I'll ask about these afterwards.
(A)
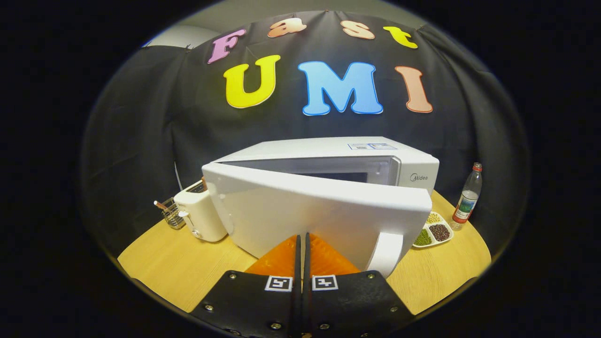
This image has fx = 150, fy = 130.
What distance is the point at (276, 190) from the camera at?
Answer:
14.3 centimeters
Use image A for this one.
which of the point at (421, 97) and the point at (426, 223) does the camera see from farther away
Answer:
the point at (421, 97)
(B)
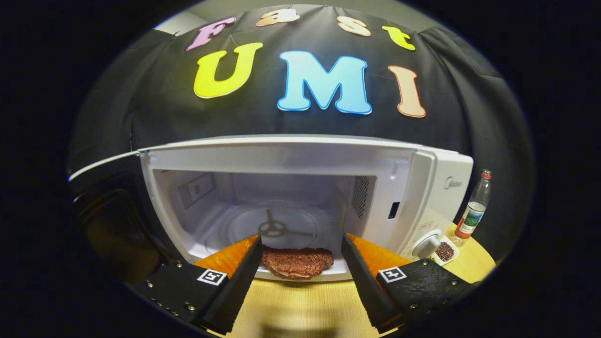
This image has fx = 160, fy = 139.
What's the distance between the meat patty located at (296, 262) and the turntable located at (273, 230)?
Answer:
10.9 centimeters
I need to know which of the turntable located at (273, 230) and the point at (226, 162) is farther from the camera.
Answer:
the turntable located at (273, 230)
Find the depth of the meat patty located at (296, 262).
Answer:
18.0 centimeters
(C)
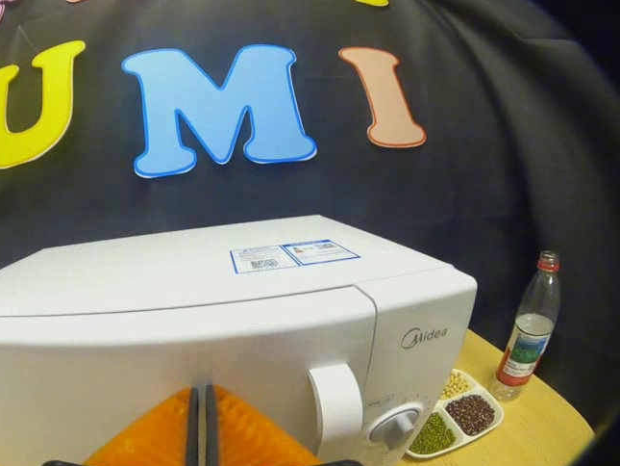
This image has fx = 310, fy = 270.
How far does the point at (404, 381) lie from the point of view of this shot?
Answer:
15.7 centimeters
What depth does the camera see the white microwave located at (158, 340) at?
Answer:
11.0 centimeters
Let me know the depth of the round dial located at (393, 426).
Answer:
16.2 centimeters
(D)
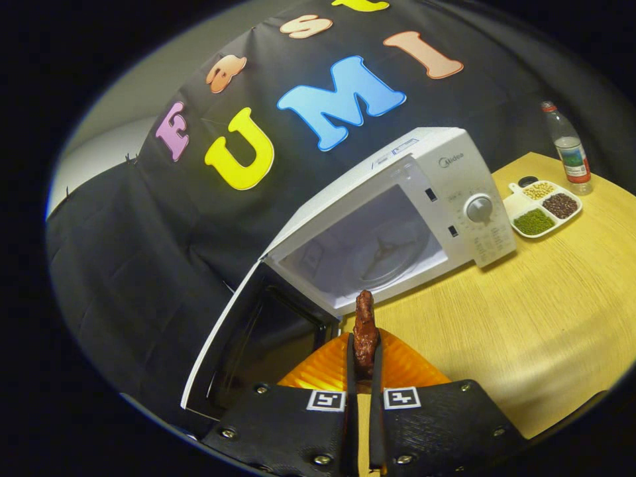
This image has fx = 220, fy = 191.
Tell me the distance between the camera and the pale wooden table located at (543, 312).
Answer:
13.9 centimeters
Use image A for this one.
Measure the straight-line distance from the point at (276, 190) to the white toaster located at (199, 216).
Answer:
30.4 centimeters
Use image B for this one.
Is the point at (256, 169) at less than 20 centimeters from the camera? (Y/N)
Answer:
Y
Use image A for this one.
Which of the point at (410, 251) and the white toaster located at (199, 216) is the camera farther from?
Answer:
the white toaster located at (199, 216)
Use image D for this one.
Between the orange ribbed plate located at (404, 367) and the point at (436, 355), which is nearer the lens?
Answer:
the orange ribbed plate located at (404, 367)
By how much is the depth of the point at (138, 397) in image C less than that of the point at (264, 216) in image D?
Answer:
74.1 centimeters
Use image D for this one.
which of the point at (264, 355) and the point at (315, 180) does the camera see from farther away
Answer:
the point at (315, 180)
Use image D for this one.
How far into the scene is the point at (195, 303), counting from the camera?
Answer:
87.0 centimeters
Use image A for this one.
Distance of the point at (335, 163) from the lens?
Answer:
20.8 centimeters
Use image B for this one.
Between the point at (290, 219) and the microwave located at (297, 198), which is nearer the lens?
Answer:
the point at (290, 219)
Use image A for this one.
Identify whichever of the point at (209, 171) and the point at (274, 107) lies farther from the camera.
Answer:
the point at (274, 107)
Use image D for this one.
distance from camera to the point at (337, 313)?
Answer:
42.9 centimeters
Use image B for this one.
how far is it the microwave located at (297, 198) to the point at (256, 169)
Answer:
28.0 centimeters
